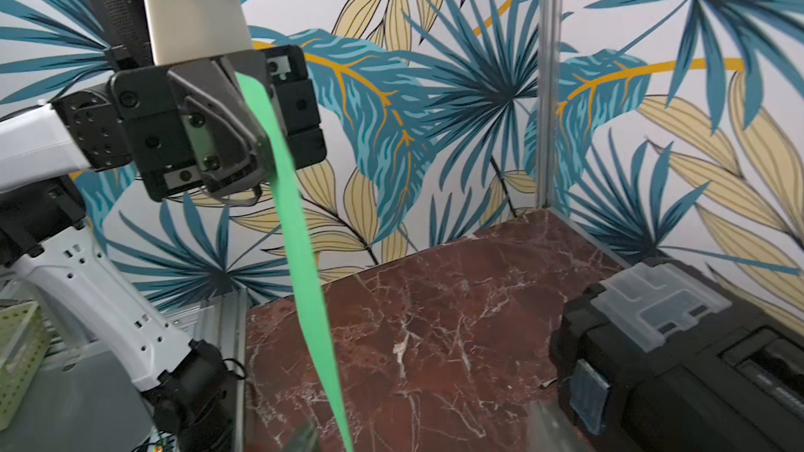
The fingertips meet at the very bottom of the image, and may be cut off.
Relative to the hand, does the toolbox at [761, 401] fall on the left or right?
Right
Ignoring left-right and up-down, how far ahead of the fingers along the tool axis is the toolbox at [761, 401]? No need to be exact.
Around 7 inches
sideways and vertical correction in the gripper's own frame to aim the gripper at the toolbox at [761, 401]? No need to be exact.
Right: 12 inches, down: 9 inches
